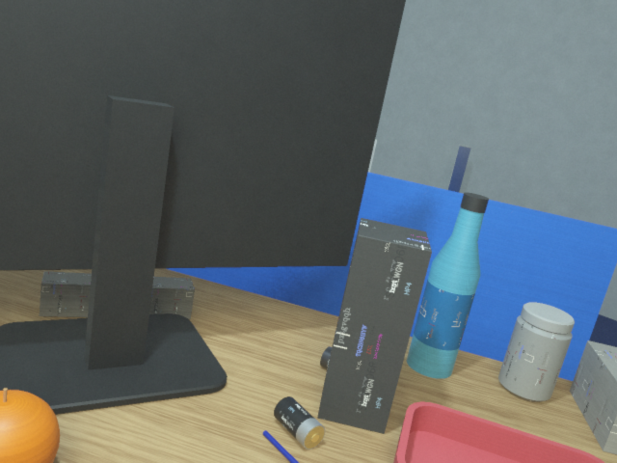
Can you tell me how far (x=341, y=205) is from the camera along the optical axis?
0.687 meters

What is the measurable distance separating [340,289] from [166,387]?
1.947 ft

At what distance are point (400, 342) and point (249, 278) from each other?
65.0cm

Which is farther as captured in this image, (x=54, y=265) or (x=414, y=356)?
(x=414, y=356)

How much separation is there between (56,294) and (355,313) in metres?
0.364

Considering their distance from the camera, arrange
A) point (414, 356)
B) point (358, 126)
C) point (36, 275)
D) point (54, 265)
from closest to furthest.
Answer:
point (54, 265) < point (358, 126) < point (414, 356) < point (36, 275)

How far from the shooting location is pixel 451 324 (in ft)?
2.260

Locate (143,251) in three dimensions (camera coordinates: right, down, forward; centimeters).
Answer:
(-16.2, 1.9, 55.5)

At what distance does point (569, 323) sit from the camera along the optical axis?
0.671m

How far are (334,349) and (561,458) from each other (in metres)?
0.248

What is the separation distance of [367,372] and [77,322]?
341 mm

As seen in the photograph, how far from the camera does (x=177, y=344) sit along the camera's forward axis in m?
0.649

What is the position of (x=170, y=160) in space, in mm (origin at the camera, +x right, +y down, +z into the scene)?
(-138, -71, 565)

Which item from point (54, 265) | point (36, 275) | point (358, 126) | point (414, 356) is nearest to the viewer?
point (54, 265)

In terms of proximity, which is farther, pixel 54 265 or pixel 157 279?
pixel 157 279

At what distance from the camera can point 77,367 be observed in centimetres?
57.0

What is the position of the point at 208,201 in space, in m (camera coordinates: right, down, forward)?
(-0.106, -0.032, 0.600)

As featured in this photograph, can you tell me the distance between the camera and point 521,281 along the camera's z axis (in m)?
1.034

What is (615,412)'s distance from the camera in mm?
613

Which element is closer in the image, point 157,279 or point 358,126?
point 358,126

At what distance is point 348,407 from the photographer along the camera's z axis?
0.572 m

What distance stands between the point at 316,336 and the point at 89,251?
1.076ft

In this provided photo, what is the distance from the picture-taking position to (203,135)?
57.4cm
